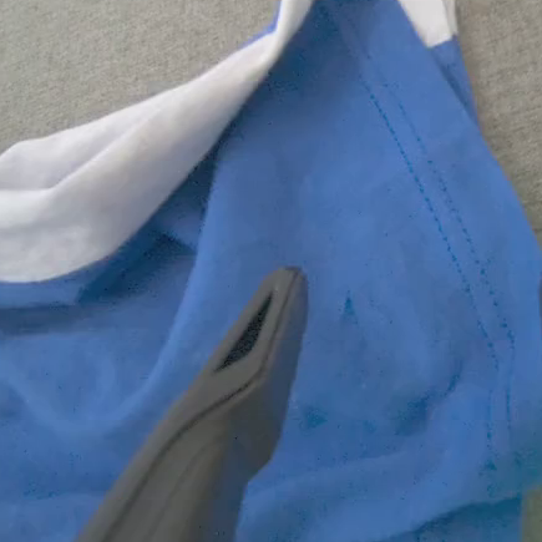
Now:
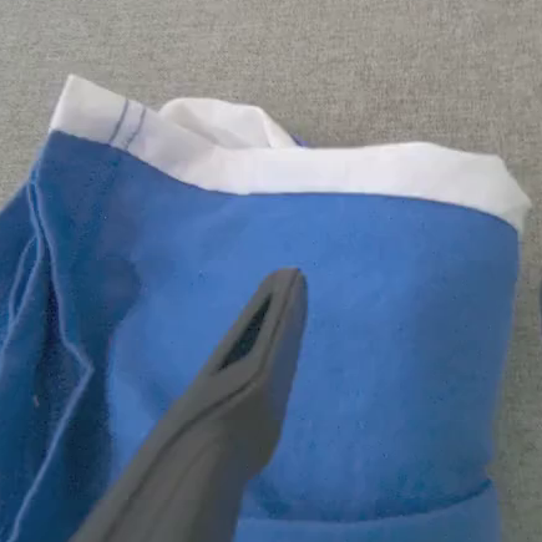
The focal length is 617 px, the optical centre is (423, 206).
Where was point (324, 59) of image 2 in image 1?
out of view
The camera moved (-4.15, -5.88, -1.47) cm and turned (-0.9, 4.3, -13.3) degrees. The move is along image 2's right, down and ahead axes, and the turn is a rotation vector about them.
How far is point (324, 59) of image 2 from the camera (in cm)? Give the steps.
Same point in image 1: out of view, so can't triangulate
Depth ≈ 23.1 cm
